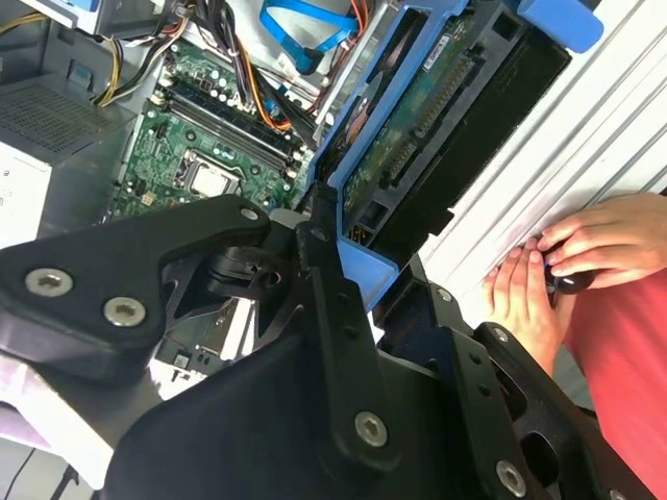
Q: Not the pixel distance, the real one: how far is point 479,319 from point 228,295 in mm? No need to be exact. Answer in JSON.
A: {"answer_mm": 530}
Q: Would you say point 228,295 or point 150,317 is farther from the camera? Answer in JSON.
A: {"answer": "point 228,295"}
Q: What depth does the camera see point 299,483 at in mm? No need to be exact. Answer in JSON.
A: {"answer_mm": 61}
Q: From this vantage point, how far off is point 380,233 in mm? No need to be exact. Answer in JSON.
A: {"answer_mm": 125}
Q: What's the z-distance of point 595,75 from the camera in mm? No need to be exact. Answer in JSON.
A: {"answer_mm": 411}
